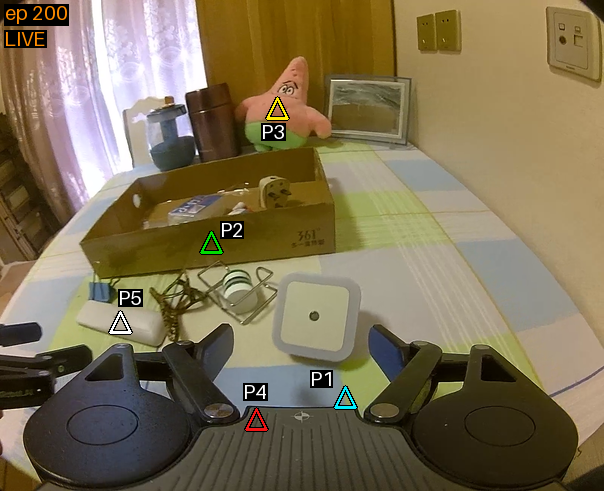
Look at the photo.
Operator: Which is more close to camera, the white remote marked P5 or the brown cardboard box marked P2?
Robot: Looks like the white remote.
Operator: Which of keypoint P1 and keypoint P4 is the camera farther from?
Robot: That would be keypoint P1.
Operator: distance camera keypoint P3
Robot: 56.3 centimetres, roughly.
